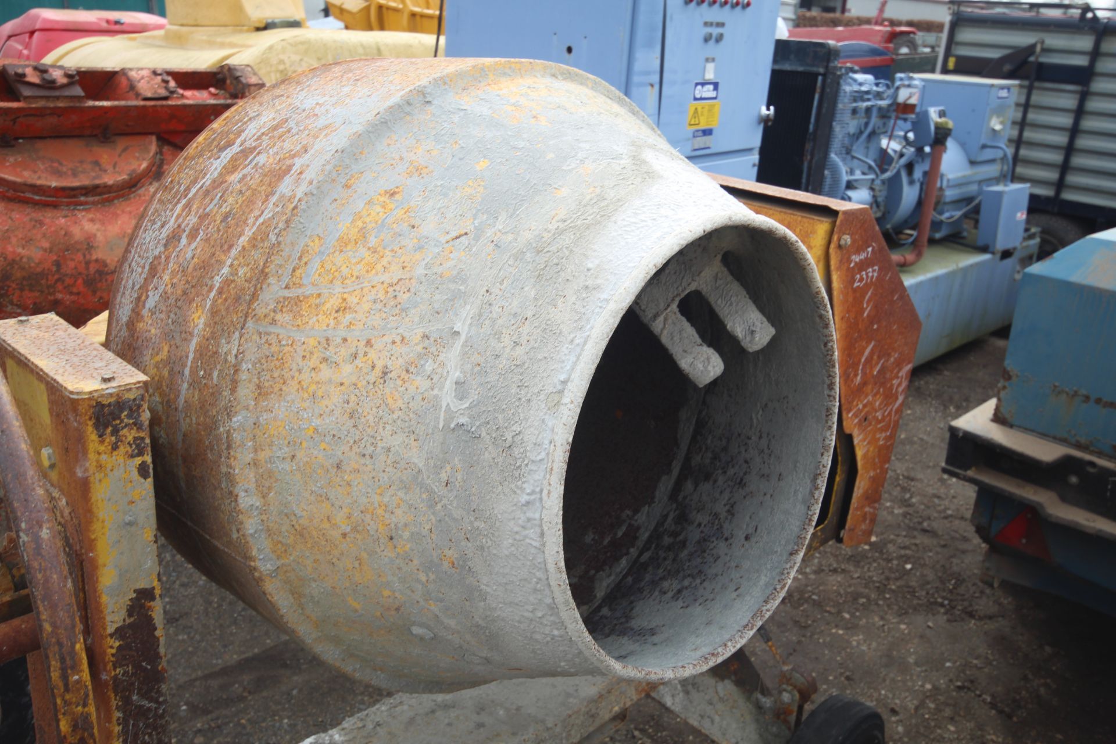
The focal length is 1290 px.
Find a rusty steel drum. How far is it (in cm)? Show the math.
Location: (476, 377)
Opposite edges: (136, 232), (811, 522)
Apparent size = √((811 − 136)² + (522 − 232)²) = 735 px
Real size ≈ 84.8 cm
Depth = focal length × real size / apparent size = 1290 × 84.8 / 735 = 148.8 cm
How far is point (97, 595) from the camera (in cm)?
143.5
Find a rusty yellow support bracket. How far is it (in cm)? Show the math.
Location: (859, 343)
Opposite edges: (829, 199), (869, 537)
Apparent size = √((869 − 829)² + (537 − 199)²) = 340 px
Real size ≈ 50.6 cm
Depth = focal length × real size / apparent size = 1290 × 50.6 / 340 = 192.0 cm
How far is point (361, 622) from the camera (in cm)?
151.7
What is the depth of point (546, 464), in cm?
137.9
